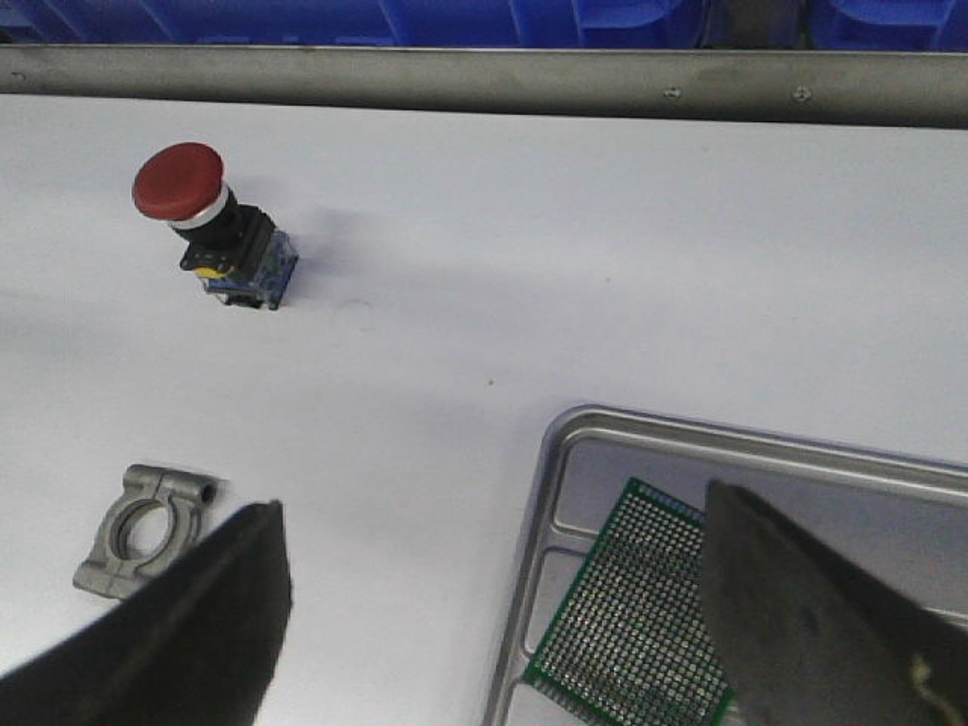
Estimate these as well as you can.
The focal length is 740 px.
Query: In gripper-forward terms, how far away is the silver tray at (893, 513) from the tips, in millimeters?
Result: Looks like 119 mm.
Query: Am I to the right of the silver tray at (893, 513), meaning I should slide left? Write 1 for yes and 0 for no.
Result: 0
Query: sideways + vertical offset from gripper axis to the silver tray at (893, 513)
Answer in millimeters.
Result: The gripper should go 135 mm right and 70 mm down.
